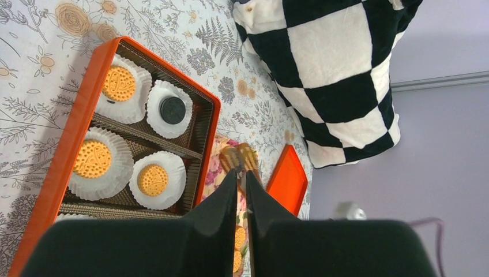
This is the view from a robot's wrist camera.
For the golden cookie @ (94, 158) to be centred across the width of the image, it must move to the right.
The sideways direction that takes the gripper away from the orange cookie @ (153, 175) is right.
